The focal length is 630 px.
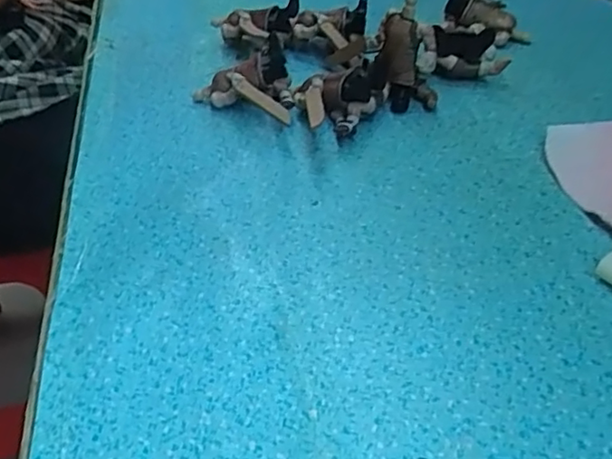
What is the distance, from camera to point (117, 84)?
408 millimetres

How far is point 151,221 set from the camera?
11.60 inches

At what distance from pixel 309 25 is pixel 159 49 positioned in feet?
0.367

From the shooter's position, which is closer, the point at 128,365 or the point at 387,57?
the point at 128,365

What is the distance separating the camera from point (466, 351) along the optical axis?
9.37 inches

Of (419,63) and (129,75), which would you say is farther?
(129,75)

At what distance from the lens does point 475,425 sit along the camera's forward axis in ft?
0.703

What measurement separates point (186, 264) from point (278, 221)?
4.8 centimetres

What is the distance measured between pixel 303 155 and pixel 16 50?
40.9 cm

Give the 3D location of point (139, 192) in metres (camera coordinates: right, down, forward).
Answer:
(-0.085, -0.019, 0.315)

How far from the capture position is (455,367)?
233 millimetres

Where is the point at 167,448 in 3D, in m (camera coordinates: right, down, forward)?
(-0.046, 0.073, 0.210)

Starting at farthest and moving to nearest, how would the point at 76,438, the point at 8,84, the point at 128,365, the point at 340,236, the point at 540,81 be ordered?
the point at 8,84 > the point at 540,81 > the point at 340,236 > the point at 128,365 > the point at 76,438

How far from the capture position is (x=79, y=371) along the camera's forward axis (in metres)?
0.233

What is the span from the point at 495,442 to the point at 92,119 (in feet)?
0.936

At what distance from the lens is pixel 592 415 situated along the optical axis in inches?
8.53

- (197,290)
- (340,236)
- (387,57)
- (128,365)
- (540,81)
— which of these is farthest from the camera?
(540,81)

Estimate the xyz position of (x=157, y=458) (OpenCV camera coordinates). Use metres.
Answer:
(-0.049, 0.076, 0.207)

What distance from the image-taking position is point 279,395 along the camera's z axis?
22.5cm

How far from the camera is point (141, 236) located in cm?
28.6

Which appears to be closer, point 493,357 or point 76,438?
point 76,438

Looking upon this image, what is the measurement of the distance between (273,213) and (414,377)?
0.106 meters

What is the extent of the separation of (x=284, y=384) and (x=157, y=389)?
46 millimetres
